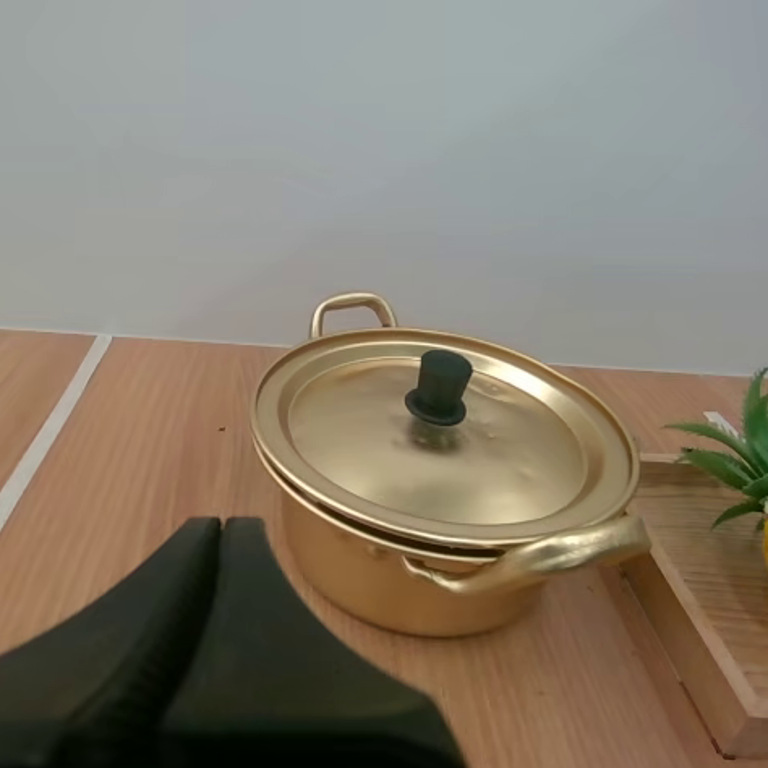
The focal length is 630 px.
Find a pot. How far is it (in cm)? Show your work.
Location: (449, 473)
Opposite edges: (252, 410), (622, 560)
Size in the image = sqrt((622 - 252)^2 + (560 - 410)^2) = 399 px
Physical size: about 15.7 cm
Distance from the camera = focal length * physical size / size in the image = 630 * 15.7 / 399 = 24.8 cm
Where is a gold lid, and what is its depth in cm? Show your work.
Location: (538, 460)
Opposite edges: (269, 370), (621, 510)
Size in the image = sqrt((621 - 269)^2 + (510 - 370)^2) = 379 px
Physical size: about 16.7 cm
Distance from the camera = focal length * physical size / size in the image = 630 * 16.7 / 379 = 27.8 cm
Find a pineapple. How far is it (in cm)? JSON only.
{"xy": [759, 469], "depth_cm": 30.3}
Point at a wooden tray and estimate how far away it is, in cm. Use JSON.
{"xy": [705, 592], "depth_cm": 28.9}
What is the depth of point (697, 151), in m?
0.411
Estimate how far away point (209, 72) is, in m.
0.395
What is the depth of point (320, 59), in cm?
38.9
